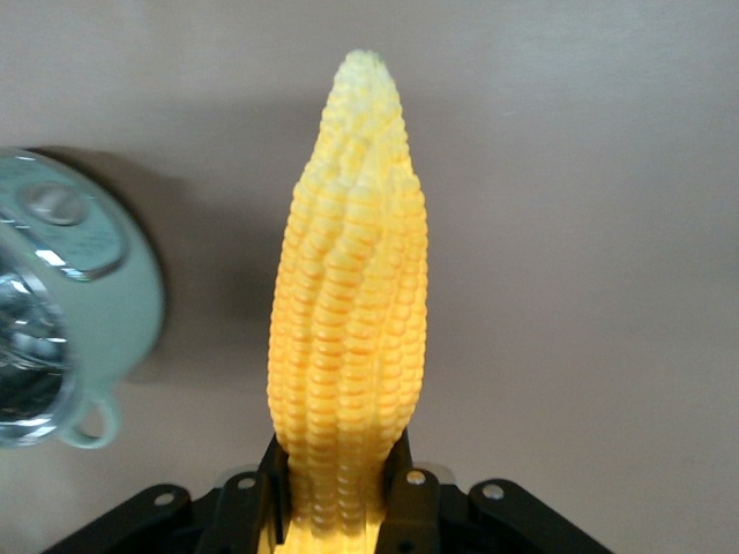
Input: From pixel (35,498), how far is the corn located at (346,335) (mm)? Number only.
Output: 791
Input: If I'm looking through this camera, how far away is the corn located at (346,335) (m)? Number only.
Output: 0.115
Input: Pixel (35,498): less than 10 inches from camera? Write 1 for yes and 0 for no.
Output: 0
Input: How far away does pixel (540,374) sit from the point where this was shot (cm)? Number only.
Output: 42.6
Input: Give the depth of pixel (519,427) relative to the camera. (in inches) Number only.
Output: 17.9
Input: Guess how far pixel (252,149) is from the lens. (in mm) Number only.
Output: 383
